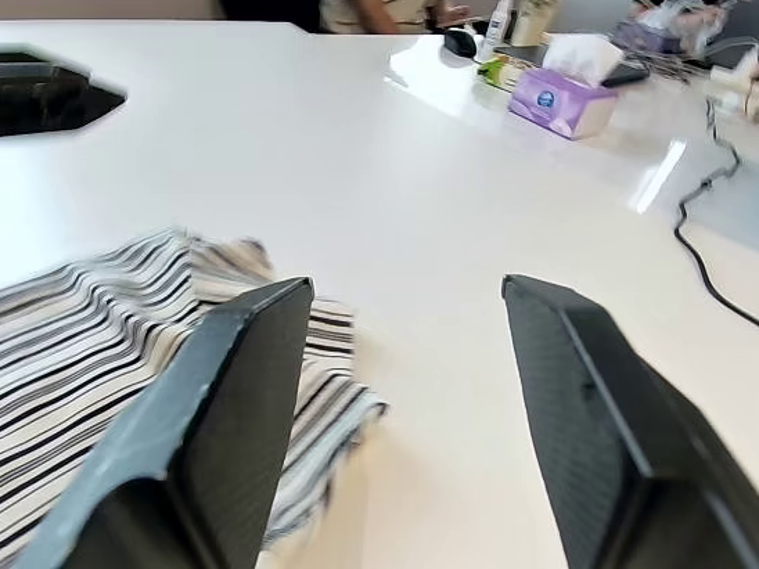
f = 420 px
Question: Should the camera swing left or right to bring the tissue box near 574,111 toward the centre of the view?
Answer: Right

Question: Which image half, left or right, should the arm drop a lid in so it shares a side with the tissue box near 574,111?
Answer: Right

